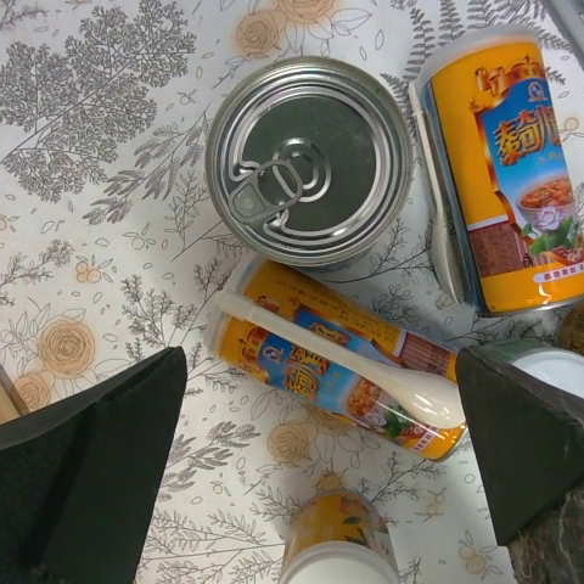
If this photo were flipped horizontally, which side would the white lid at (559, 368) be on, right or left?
left
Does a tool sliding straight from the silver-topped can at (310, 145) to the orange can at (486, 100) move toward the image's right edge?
yes
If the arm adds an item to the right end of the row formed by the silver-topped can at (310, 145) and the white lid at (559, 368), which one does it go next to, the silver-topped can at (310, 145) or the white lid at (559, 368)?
the white lid
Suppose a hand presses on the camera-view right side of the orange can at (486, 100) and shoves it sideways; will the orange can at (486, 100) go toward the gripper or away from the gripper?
toward the gripper
